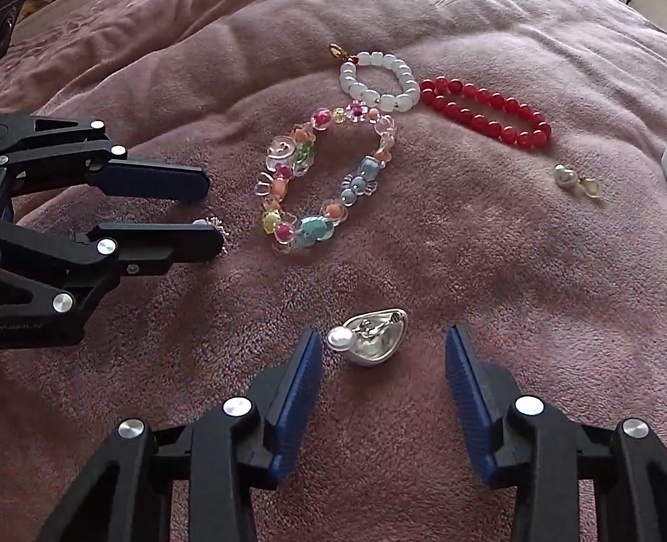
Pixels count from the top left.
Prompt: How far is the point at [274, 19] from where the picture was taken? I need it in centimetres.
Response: 24.6 centimetres

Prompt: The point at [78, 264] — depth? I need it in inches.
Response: 4.0 inches

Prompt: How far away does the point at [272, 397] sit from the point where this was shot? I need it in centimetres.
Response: 8.5 centimetres

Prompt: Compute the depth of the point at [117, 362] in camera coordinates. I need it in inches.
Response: 5.1 inches

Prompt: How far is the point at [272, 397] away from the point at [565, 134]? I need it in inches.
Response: 8.3 inches

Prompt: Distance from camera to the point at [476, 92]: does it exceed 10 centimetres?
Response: yes

